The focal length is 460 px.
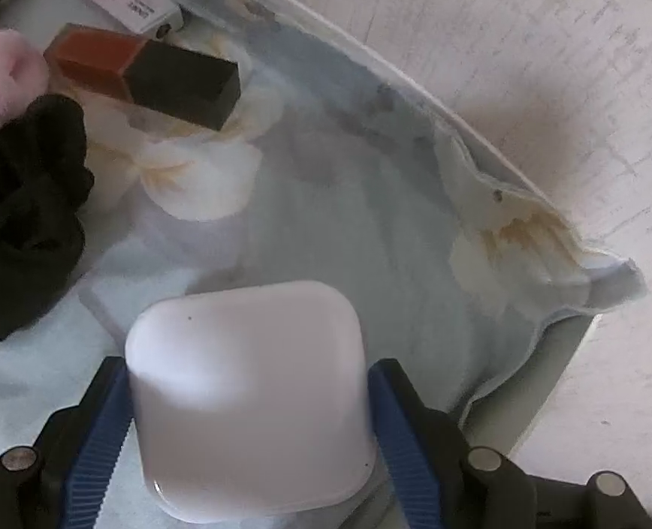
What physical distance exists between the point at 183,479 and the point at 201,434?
0.045ft

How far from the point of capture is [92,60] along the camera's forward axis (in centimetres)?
17.2

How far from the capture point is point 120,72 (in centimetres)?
17.1

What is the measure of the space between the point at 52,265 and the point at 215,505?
10.4 centimetres

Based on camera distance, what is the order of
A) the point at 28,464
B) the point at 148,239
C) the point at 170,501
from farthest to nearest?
the point at 148,239, the point at 170,501, the point at 28,464

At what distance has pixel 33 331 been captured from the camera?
0.15 m

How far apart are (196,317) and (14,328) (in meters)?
0.09

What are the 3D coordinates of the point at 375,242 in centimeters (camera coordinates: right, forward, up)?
(1.9, 17.4, 0.8)

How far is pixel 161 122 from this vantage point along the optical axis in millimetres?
178

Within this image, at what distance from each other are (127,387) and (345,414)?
0.180 ft

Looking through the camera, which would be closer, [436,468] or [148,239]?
[436,468]

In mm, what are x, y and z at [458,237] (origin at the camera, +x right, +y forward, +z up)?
(55, 183, 11)

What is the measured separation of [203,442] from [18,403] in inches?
3.57

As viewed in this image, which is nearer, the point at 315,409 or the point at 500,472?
the point at 500,472

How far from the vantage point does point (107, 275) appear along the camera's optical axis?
0.16m

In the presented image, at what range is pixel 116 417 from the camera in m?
0.09

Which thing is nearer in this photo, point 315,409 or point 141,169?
point 315,409

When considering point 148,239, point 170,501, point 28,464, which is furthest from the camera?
point 148,239

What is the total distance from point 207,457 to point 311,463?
26 mm

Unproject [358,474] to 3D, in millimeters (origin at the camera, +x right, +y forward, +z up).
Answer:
(10, 109, -53)

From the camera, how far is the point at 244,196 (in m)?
0.17

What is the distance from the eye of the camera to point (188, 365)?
4.23 inches

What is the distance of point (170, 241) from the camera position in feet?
0.54
